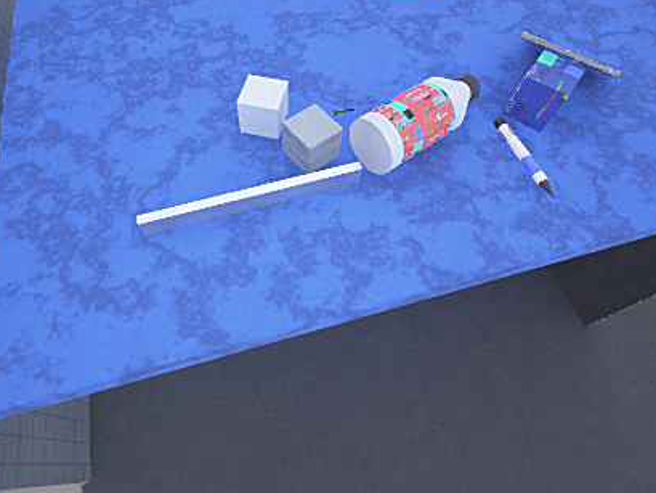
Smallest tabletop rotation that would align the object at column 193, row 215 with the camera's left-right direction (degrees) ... 20
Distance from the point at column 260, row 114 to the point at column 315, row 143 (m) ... 0.074
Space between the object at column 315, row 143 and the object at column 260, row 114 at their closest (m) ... 0.015
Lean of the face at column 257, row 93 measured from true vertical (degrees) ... 90
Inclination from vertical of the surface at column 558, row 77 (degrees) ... 90
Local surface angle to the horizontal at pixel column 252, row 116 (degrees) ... 90
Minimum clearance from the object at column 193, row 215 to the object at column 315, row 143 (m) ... 0.013
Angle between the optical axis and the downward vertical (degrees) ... 28
